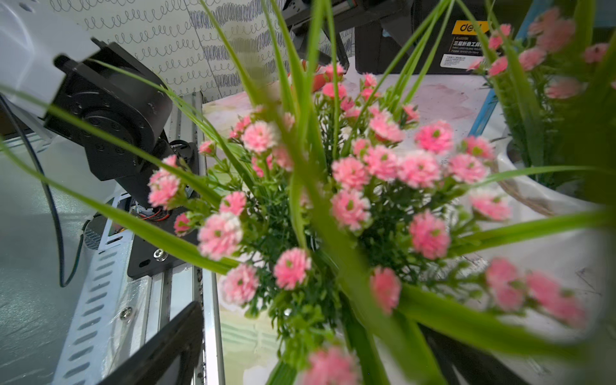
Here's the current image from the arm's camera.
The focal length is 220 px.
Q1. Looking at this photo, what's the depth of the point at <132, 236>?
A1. 9.8 inches.

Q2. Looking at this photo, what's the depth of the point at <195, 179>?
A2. 2.9 inches.

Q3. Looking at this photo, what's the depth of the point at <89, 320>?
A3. 7.7 inches.

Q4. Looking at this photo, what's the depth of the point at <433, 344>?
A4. 3.2 inches.

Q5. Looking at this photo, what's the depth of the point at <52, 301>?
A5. 8.3 inches.

